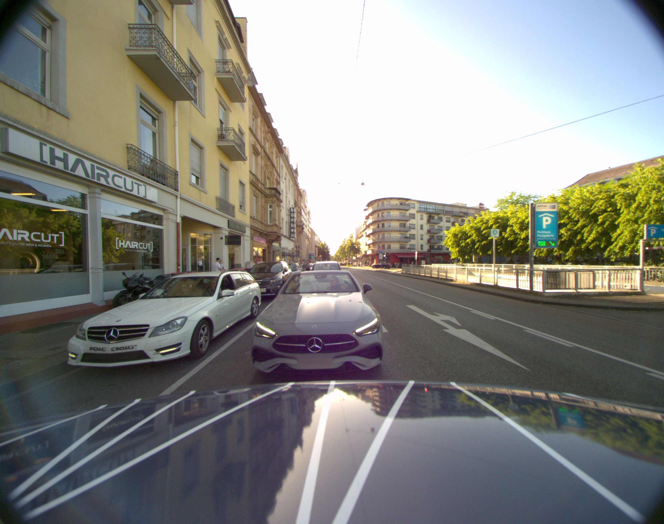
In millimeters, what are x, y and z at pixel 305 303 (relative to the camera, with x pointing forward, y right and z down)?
(4123, -497, 683)

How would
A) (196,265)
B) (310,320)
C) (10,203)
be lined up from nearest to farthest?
(310,320), (10,203), (196,265)

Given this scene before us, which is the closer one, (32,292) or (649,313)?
(32,292)

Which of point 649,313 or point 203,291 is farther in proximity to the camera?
point 649,313

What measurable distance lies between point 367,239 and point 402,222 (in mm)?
18396

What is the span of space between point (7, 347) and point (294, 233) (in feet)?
124

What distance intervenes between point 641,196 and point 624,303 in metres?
11.2

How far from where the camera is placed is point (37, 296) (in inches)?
217

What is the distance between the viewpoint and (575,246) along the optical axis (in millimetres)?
18955

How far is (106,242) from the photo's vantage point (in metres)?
32.6

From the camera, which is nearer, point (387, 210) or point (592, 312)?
point (592, 312)

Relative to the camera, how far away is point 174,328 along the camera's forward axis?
3.55 m

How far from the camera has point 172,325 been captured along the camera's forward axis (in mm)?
3608

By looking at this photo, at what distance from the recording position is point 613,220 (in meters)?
16.4

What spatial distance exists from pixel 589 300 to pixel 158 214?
1731cm

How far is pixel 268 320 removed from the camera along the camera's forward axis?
3357 mm

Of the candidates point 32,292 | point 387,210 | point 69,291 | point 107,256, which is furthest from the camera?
point 387,210

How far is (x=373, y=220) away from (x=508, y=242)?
127 feet

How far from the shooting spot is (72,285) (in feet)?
20.5

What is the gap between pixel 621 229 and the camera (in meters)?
15.3

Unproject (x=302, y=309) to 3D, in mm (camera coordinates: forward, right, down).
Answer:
(3659, -489, 704)

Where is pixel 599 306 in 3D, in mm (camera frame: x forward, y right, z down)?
(7998, 9132, 1432)

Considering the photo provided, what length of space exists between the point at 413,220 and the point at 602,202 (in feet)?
155
